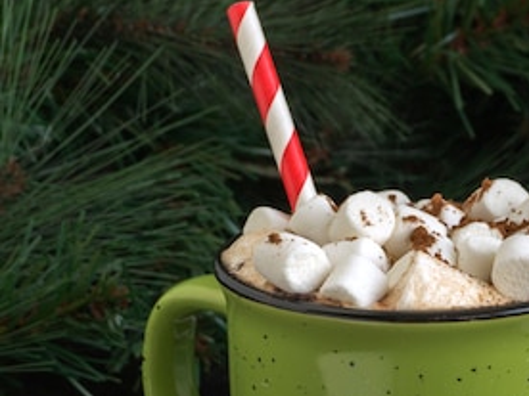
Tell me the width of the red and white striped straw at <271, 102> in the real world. 6 mm
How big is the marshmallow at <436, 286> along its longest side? 26 mm
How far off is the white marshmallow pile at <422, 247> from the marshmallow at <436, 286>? 16 mm
